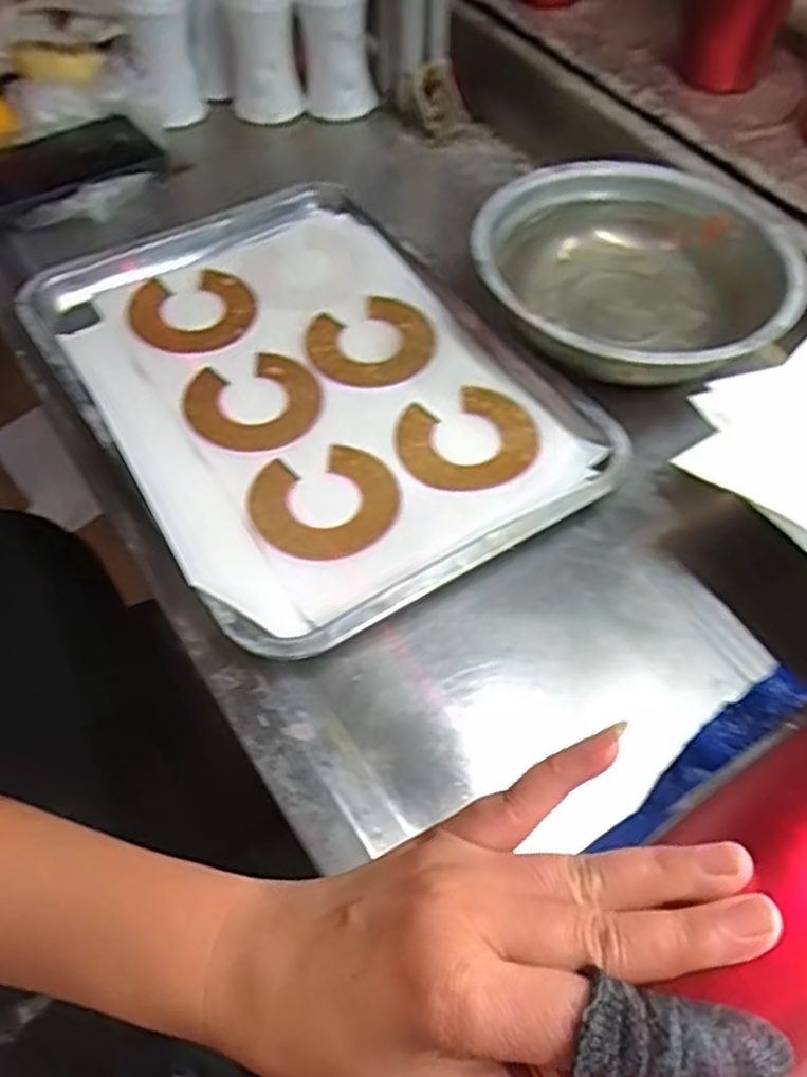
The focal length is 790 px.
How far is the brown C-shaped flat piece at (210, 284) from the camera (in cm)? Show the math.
Endpoints: (128, 324), (256, 303)
Real span ≈ 9.0 cm
Span in pixels = √((256 - 128)² + (324 - 303)²) = 130 px
Depth = focal length × real span / span in pixels = 790 × 9.0 / 130 = 54.7 cm
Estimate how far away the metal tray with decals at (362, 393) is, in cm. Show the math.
Endpoints: (216, 213), (454, 581)
Real span ≈ 26.7 cm
Span in pixels = √((454 - 216)² + (581 - 213)²) = 438 px
Depth = focal length × real span / span in pixels = 790 × 26.7 / 438 = 48.2 cm
